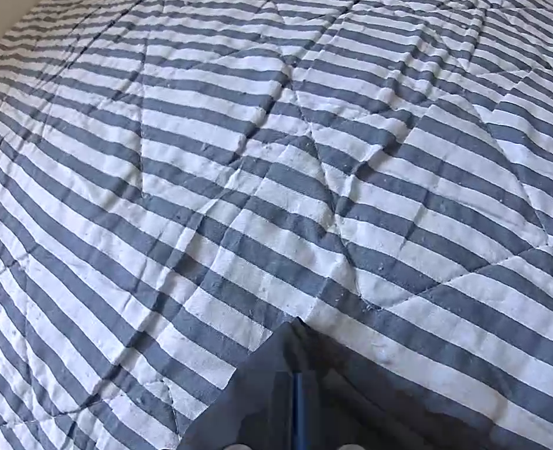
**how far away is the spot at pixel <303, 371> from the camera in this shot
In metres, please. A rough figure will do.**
~0.11 metres

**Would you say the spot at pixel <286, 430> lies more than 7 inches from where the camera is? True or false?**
False

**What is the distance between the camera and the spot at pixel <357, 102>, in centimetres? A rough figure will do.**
~17 centimetres

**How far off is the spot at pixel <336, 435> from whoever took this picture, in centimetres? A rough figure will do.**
~8 centimetres

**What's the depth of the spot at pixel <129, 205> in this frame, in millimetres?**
~166 millimetres

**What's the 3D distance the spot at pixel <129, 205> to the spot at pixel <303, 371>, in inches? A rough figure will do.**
~4 inches

